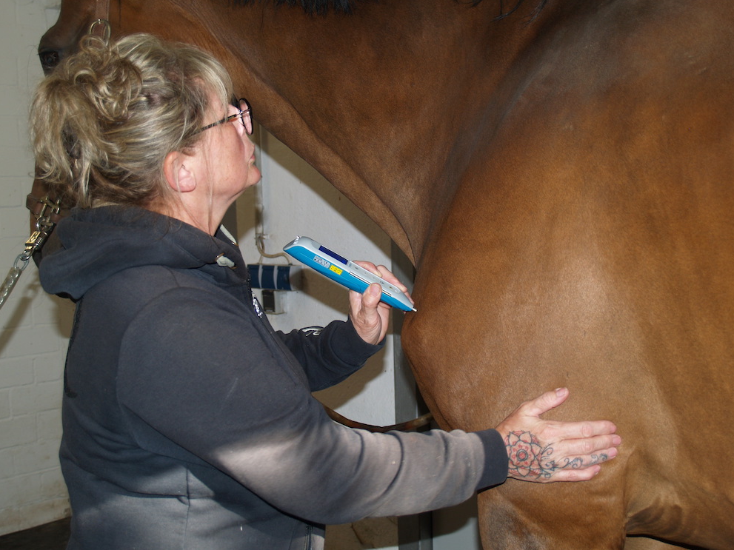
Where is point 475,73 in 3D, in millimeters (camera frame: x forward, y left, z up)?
(1050, -188, 348)

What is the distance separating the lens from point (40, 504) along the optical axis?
2.89 metres

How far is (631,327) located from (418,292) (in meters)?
0.34

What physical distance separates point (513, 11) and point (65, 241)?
0.79m

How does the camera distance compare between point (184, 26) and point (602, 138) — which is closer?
point (602, 138)

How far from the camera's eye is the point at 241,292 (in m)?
0.88

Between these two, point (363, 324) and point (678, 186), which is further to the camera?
point (363, 324)

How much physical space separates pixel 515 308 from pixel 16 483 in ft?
9.31

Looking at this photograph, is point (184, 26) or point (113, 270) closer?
point (113, 270)

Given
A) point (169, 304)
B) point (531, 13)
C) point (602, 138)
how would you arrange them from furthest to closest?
point (531, 13) > point (602, 138) > point (169, 304)

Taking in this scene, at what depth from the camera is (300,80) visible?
1.22m

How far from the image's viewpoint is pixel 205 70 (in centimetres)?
85

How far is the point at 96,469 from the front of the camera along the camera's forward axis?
0.78 metres

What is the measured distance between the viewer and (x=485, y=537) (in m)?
0.97

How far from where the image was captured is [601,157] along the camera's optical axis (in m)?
0.82

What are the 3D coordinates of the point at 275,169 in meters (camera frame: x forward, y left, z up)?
(2.46, 0.37, 0.42)

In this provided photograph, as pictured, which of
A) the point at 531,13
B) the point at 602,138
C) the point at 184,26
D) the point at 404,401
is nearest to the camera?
the point at 602,138

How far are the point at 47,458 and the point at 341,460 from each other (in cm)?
273

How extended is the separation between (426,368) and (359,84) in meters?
0.55

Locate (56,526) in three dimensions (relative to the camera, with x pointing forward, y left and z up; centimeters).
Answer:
(289, 147, -119)

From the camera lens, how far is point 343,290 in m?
2.24

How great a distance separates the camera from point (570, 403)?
2.72 feet

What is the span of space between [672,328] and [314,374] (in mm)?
651
